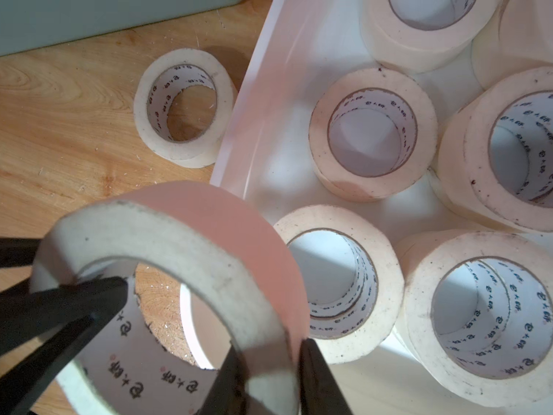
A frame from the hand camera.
> If a pan meant to centre the cream tape roll at pixel <491, 324> went the wrong way, which edge of the view would the cream tape roll at pixel <491, 324> drift toward, right or left?
right
> If you push the art tape at pixel <532, 167> sideways from its left side, as seen from the camera, does it move away from the gripper or toward the gripper?
away from the gripper
> Suppose the cream tape roll at pixel <491, 324> was the goal and the gripper had been traveling to the right as the camera sees it. Has it overshot or stopped short?
stopped short
> If you stood in front of the camera, facing it, which way, right or left, would you turn your head to look straight at the art tape at pixel <532, 167>?
left
